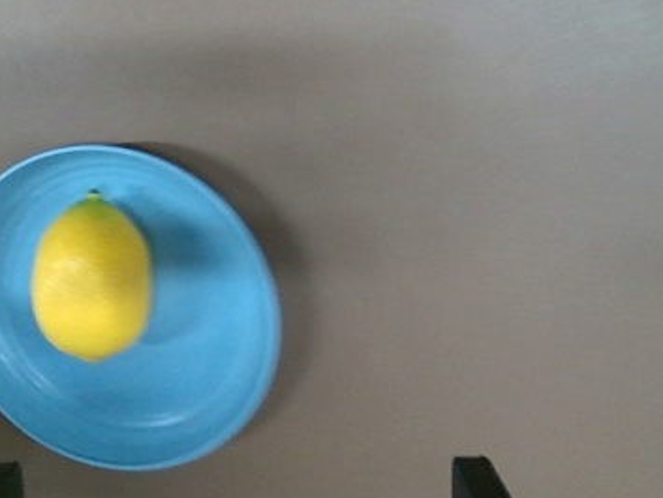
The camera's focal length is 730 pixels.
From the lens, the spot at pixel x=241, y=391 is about 0.418 m away.
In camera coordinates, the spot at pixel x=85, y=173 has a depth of 0.397 m.
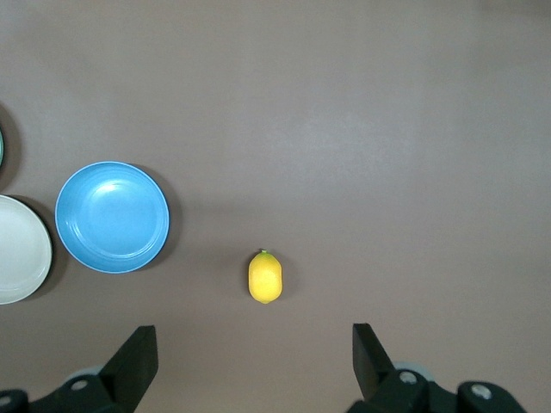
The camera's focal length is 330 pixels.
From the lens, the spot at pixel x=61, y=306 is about 0.617 m away.
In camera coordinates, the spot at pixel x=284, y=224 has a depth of 0.607 m.
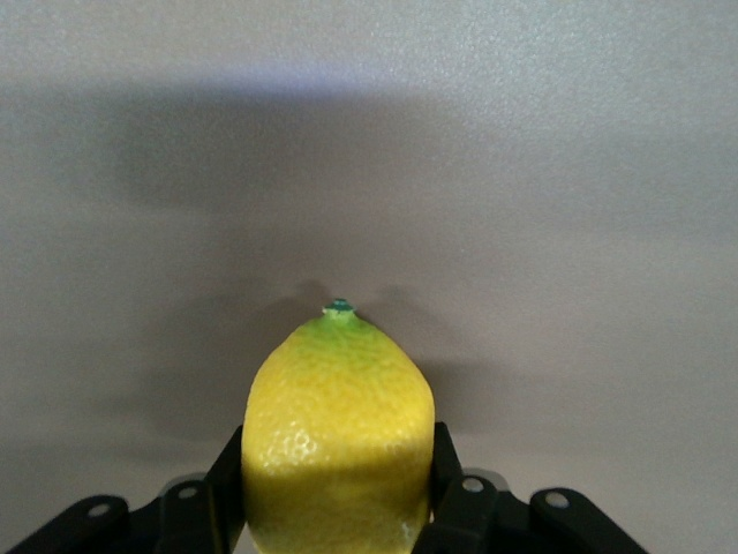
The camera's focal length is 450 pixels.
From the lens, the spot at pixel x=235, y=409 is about 0.165 m away.
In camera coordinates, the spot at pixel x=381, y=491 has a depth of 0.113 m.
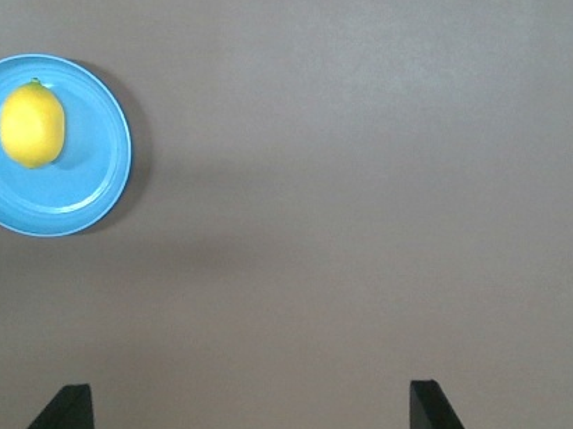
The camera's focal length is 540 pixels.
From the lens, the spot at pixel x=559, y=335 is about 0.634 m away.
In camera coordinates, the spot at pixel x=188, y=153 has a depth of 0.599 m.
